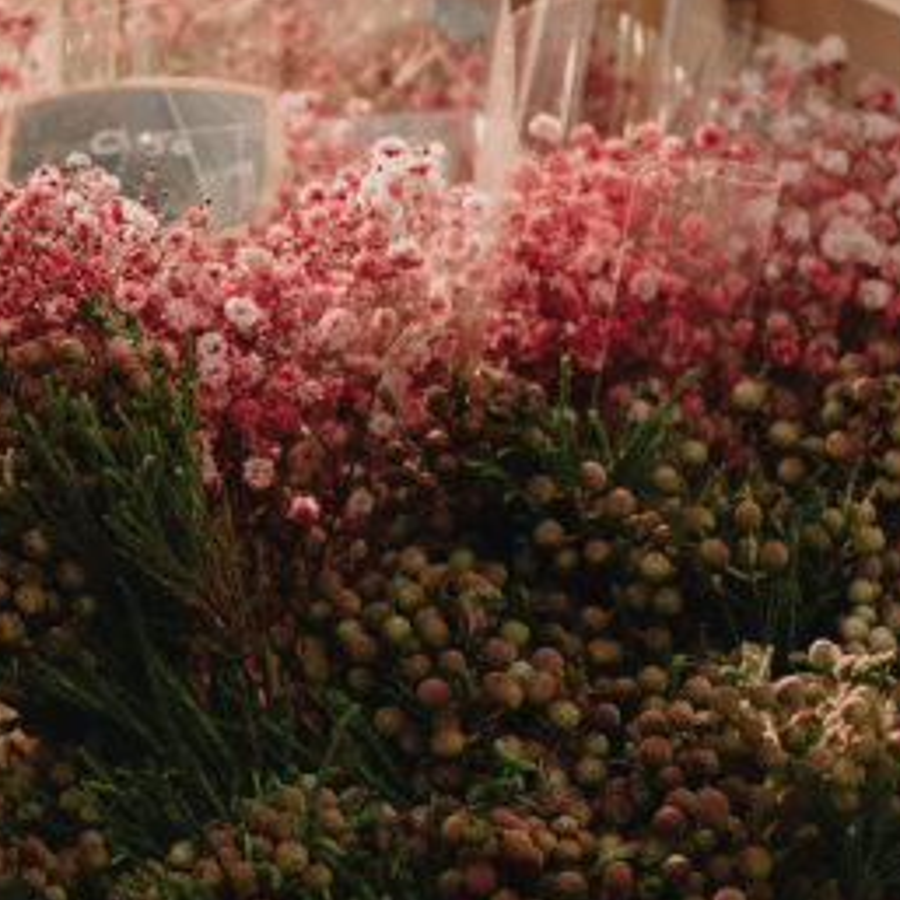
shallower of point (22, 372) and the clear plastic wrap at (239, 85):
point (22, 372)
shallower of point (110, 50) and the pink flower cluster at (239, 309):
the pink flower cluster at (239, 309)
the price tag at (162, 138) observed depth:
926 mm
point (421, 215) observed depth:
890 mm
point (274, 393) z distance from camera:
858 mm
